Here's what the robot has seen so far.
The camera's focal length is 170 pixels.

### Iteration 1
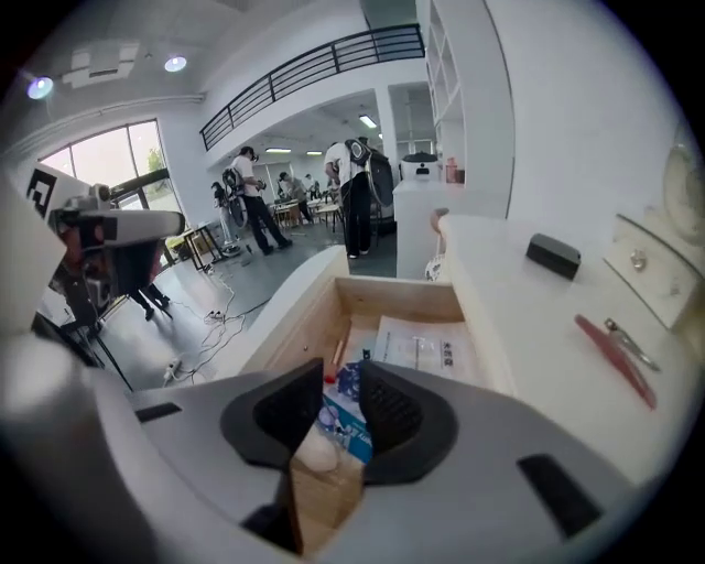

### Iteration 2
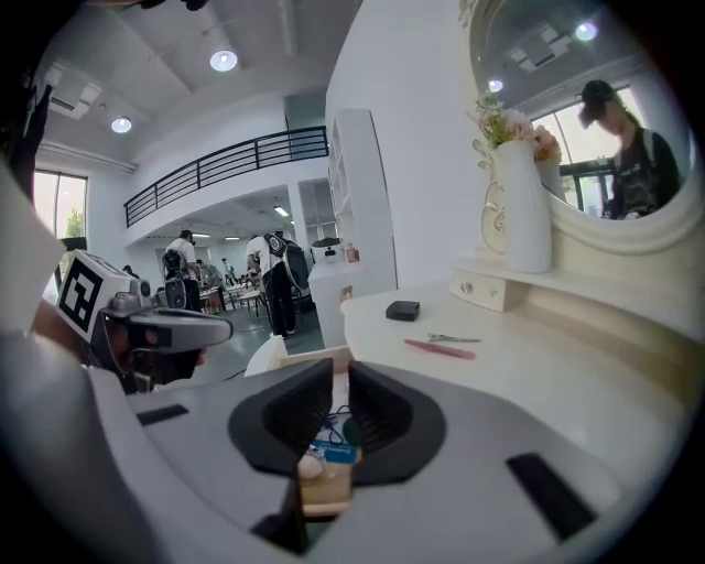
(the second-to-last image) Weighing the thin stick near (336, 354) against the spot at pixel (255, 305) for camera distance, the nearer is the thin stick near (336, 354).
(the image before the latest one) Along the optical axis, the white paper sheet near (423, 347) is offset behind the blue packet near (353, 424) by 5.9 cm.
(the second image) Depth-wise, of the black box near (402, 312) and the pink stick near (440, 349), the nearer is the pink stick.
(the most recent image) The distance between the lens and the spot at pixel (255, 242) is 165.7 cm.
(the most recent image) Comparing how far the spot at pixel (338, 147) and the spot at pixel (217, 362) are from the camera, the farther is the spot at pixel (217, 362).
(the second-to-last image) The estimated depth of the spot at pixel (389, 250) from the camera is 193.8 cm.
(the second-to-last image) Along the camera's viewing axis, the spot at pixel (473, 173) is 59.0 cm out.
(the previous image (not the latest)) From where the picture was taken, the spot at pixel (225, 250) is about 287.3 cm away.
